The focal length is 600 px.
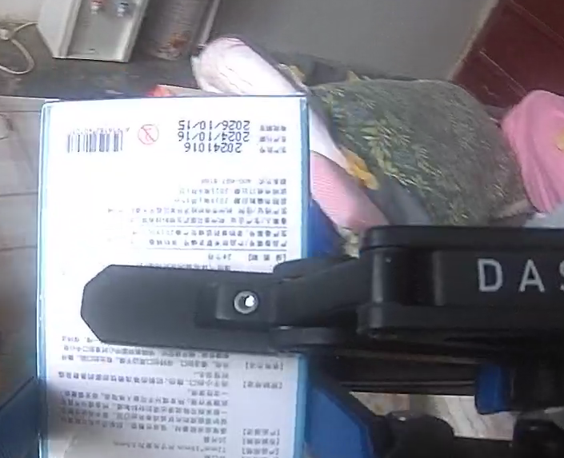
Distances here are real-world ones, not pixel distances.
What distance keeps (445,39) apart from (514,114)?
202.3cm

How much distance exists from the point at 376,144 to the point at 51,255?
2.132 feet

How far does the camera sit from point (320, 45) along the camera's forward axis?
2.575 meters

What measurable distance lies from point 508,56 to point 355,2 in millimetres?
954

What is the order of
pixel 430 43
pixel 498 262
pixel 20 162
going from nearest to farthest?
1. pixel 498 262
2. pixel 20 162
3. pixel 430 43

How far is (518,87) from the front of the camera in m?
2.864

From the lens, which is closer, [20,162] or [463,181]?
[20,162]

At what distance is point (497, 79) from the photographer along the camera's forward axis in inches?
116.65

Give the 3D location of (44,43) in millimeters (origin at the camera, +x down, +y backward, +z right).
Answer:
(-613, -1764, -750)

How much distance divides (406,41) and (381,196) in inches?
94.10

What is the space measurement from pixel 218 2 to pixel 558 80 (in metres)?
1.736

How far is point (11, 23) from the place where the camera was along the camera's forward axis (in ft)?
5.817

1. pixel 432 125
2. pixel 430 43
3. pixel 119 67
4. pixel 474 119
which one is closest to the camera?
pixel 432 125

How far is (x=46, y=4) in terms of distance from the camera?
69.55 inches

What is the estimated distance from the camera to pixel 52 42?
68.77 inches

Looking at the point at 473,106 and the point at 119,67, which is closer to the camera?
the point at 473,106

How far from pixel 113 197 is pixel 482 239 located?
84mm

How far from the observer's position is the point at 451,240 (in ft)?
0.271

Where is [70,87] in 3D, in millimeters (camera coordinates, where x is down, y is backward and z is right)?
(-422, -1641, -607)

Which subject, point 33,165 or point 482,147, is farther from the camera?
point 482,147

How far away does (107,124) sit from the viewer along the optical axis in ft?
0.436

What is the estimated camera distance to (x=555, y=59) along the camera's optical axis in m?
2.675

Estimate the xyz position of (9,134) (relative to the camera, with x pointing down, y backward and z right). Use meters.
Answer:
(-0.106, -0.600, -0.295)
